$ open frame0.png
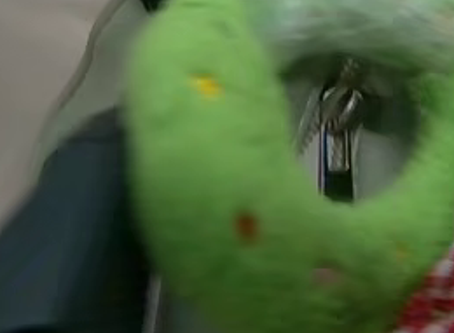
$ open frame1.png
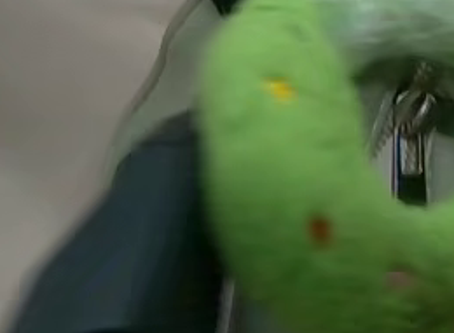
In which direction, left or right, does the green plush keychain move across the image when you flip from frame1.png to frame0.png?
left
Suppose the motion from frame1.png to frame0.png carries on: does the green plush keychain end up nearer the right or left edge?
left
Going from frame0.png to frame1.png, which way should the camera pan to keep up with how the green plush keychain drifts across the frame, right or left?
right
